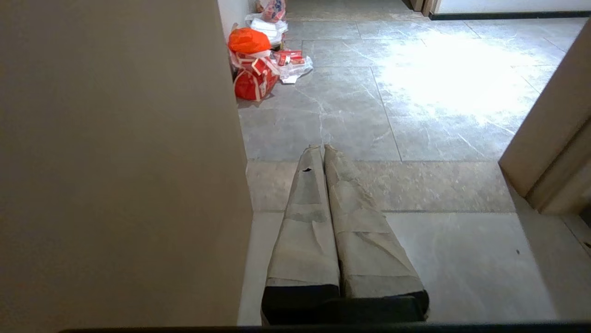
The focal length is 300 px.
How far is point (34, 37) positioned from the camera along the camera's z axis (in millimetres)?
202

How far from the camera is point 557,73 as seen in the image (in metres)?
0.89

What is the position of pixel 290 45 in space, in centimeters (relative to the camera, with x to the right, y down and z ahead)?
(-3.9, -84.0, 200.3)

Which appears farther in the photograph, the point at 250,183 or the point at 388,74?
the point at 388,74

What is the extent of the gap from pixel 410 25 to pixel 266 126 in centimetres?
158.3

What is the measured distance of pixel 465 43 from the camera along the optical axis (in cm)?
196.9

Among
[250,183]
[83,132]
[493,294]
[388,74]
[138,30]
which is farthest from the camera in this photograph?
[388,74]

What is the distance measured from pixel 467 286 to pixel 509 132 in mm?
821

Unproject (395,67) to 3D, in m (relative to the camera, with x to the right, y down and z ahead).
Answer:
(0.581, -0.603, 1.745)

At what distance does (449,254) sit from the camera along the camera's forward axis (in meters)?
0.89

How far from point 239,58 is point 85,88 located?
1214 millimetres

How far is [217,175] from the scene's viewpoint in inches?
24.50

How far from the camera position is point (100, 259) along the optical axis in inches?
10.42

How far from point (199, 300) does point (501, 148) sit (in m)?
1.27

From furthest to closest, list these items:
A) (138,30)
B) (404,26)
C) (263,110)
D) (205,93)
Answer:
1. (404,26)
2. (263,110)
3. (205,93)
4. (138,30)

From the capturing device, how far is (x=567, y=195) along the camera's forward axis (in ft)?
3.00

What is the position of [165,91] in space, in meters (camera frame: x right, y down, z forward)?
(-0.173, -0.105, 0.396)

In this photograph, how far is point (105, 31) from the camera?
274 millimetres

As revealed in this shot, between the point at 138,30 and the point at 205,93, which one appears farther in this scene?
the point at 205,93

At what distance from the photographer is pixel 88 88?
252mm

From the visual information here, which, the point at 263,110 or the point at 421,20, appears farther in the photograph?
the point at 421,20

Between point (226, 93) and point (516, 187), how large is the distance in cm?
104.6

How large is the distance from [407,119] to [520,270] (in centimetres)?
75.3
